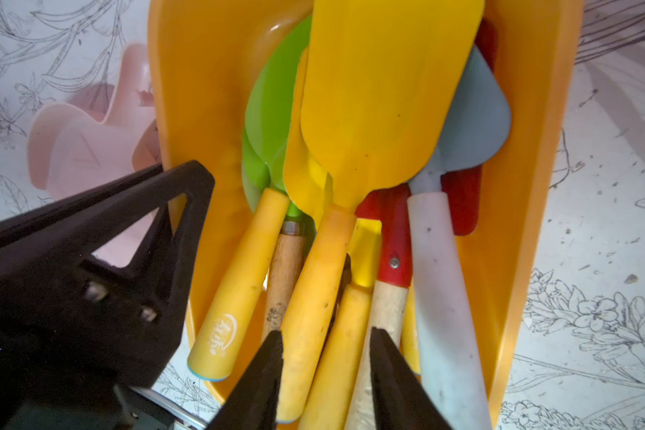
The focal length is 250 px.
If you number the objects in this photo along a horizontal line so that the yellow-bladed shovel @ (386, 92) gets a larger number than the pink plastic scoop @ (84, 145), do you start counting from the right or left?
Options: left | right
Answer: left
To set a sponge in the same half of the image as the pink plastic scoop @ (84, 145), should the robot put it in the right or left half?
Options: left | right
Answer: left
